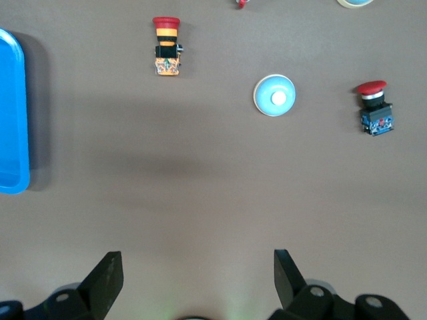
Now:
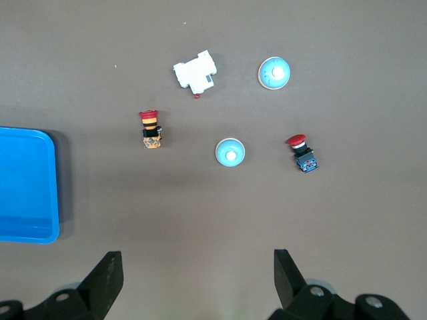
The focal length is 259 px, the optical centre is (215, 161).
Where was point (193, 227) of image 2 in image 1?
[208, 193]
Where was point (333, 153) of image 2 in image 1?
[414, 113]
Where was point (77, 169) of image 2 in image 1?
[58, 97]
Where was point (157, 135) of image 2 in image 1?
[176, 56]
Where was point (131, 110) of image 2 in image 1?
[141, 15]
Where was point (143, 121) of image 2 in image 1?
[158, 31]
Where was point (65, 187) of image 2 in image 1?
[40, 120]
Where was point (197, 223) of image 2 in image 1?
[215, 188]
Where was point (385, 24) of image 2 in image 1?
out of view
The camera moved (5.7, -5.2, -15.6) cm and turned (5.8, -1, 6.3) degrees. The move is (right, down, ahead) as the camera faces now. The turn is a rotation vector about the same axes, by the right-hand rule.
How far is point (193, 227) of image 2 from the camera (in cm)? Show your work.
Match in image 1: (208, 193)
Lens distortion: small
Corrected for the turn = (208, 193) rotated by (-5.8, 1, -6.3) degrees = (218, 220)
Parallax in x = 218 - 193 = 25 px
Pixels from centre = 218 - 215 = 3 px
Depth = (focal length * move right - pixels from centre * move ahead) / parallax = (259 * 5.7 - 3 * (-15.6)) / 25 = (1476.3 - (-46.8)) / 25 = 1523.1 / 25 = 60.9 cm
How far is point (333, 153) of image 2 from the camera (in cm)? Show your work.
Match in image 1: (414, 113)
Lens distortion: small
Corrected for the turn = (414, 113) rotated by (-5.8, 1, -6.3) degrees = (413, 118)
Parallax in x = 413 - 333 = 80 px
Pixels from centre = 413 - 215 = 198 px
Depth = (focal length * move right - pixels from centre * move ahead) / parallax = (259 * 5.7 - 198 * (-15.6)) / 80 = (1476.3 - (-3088.8)) / 80 = 4565.1 / 80 = 57.1 cm
